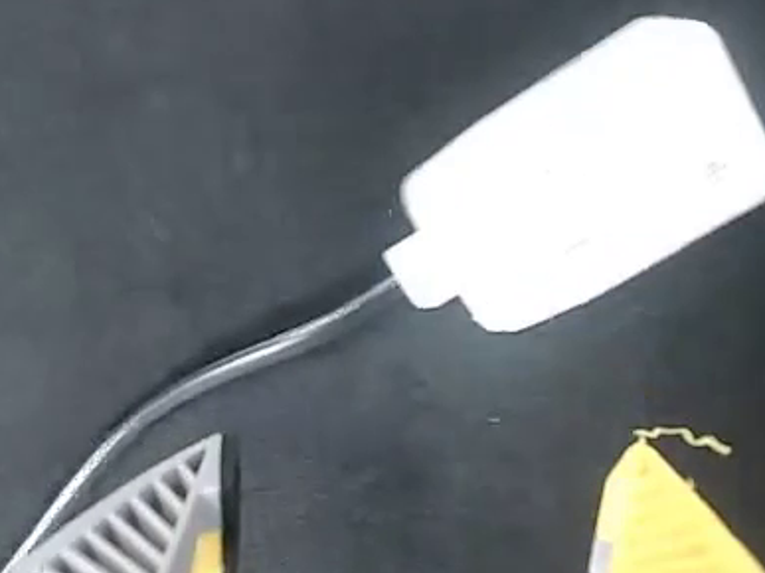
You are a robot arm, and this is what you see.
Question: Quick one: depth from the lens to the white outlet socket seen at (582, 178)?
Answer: That's 132 millimetres.

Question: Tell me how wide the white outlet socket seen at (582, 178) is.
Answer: Probably around 33 millimetres.

